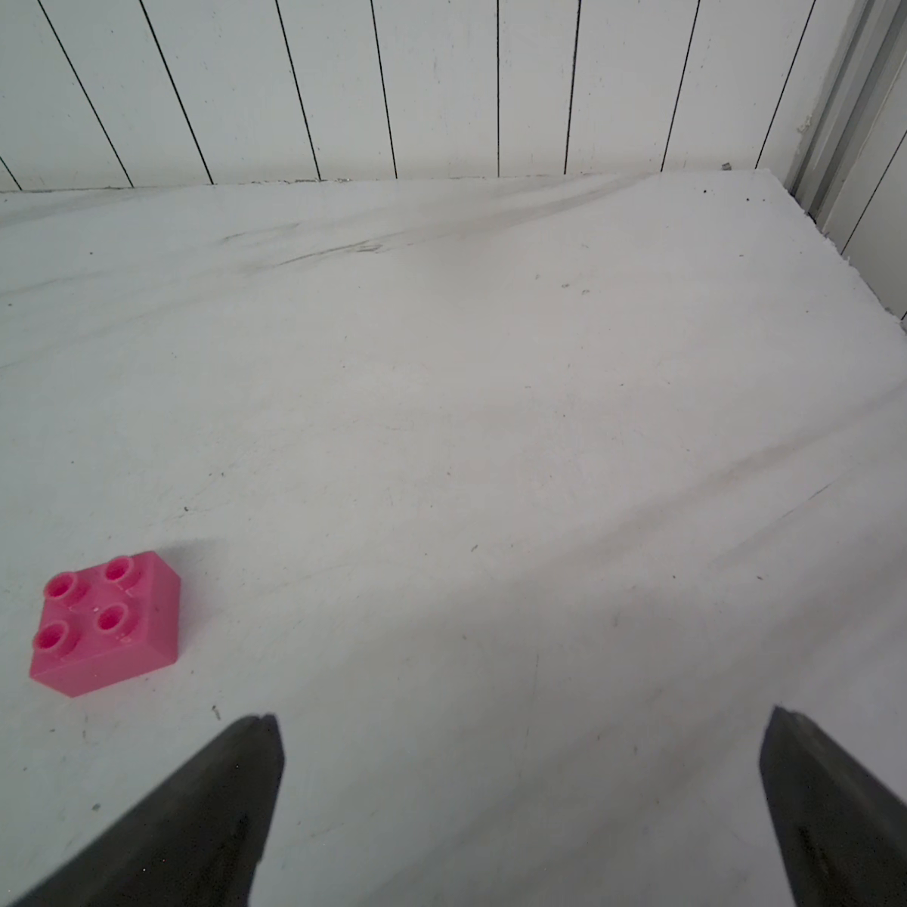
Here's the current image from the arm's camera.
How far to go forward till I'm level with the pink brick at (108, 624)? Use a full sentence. The remaining forward travel before the fingers are even with the pink brick at (108, 624) is 5.6 cm.
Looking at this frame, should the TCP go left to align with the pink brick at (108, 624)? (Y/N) Y
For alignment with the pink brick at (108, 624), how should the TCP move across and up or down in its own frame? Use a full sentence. In the gripper frame, pointing the fingers straight at the pink brick at (108, 624) calls for a shift of 13.0 cm to the left and 2.8 cm down.
